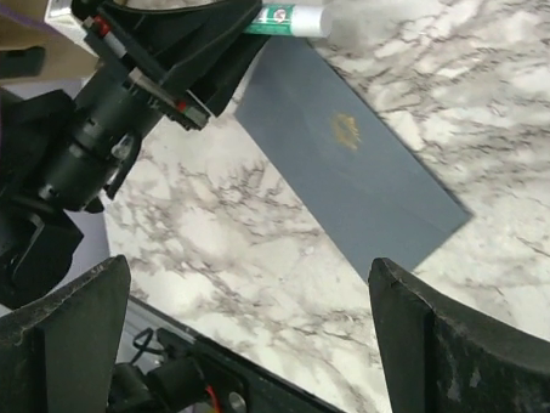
> Quick one: depth of the green-and-white glue stick in cm? Number only.
30.8
> Along its longest axis, how long is the green-and-white glue stick in cm? Number only.
4.9
